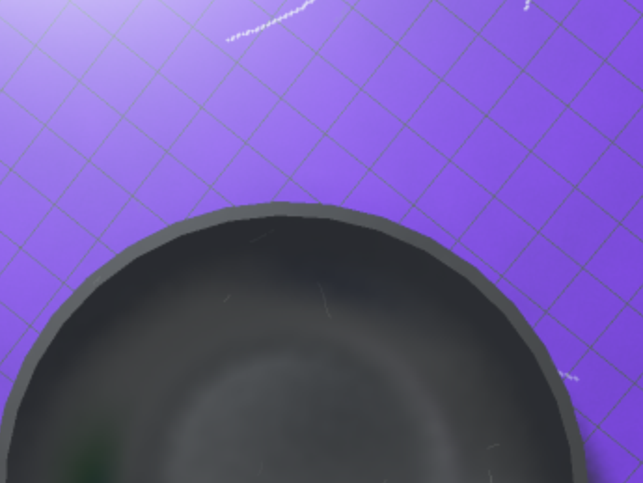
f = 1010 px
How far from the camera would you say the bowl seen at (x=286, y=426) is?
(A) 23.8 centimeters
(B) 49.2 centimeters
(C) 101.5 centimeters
A
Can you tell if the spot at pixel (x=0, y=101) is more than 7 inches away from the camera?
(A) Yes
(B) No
A
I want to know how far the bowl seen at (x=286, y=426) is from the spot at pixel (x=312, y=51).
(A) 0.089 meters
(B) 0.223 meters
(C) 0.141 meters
A
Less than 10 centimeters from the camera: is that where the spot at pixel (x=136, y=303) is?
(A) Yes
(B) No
B
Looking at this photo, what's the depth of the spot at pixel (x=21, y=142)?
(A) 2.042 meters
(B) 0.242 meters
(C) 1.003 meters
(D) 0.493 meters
B
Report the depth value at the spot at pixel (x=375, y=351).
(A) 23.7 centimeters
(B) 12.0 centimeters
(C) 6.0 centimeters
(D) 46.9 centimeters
A
